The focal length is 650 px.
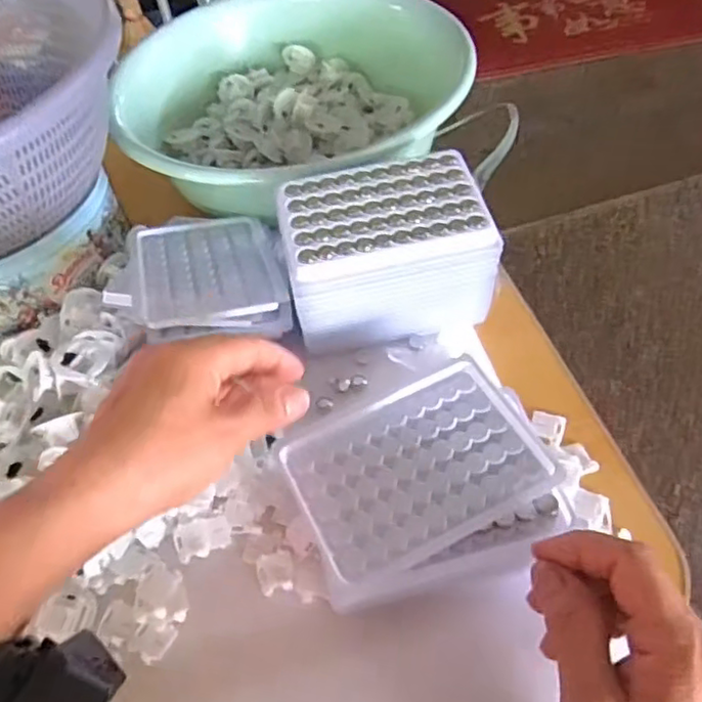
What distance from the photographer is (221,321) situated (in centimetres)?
42.0

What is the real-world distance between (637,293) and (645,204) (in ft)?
0.93

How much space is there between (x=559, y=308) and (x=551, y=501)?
1157 millimetres

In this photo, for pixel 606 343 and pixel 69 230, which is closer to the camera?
pixel 69 230

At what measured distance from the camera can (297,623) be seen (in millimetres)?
342

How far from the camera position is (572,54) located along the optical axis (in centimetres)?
205.1

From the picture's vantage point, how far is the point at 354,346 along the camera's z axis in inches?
17.92

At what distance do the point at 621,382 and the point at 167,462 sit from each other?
1180 millimetres

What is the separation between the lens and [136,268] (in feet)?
1.51

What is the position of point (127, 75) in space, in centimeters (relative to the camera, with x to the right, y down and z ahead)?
(-19.5, -24.0, 56.7)

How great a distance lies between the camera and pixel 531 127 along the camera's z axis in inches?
71.55

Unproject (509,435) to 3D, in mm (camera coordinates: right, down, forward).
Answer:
(86, 46, 356)

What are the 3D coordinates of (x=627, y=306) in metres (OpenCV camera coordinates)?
(0.600, -0.096, 1.410)

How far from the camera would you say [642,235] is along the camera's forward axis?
4.949ft

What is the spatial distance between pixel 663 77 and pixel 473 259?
2.00 meters

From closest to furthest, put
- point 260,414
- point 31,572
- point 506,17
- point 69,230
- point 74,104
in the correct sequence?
point 31,572
point 260,414
point 74,104
point 69,230
point 506,17

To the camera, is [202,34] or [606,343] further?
[606,343]

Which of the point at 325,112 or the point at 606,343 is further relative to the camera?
the point at 606,343

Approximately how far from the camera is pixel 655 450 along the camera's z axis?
1183mm

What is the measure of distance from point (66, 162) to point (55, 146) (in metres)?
0.02

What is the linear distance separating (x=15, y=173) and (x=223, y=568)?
10.56 inches

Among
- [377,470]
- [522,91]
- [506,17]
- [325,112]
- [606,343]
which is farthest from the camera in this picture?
[506,17]

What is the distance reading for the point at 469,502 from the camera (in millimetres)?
334
